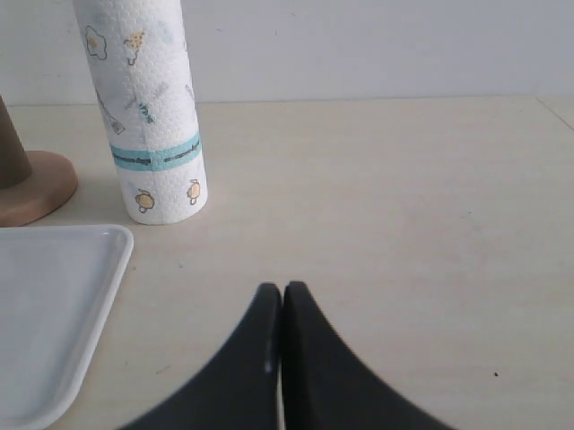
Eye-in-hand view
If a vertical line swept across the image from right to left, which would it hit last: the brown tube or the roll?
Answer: the brown tube
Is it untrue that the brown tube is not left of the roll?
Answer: yes
